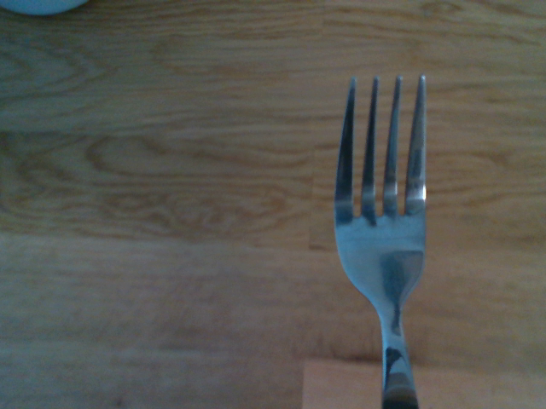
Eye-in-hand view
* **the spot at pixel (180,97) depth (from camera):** 24 cm
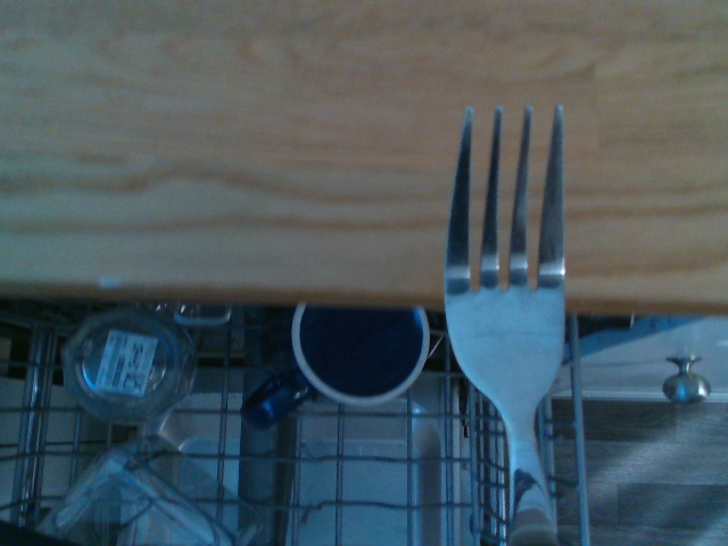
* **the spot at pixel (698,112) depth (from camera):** 25 cm
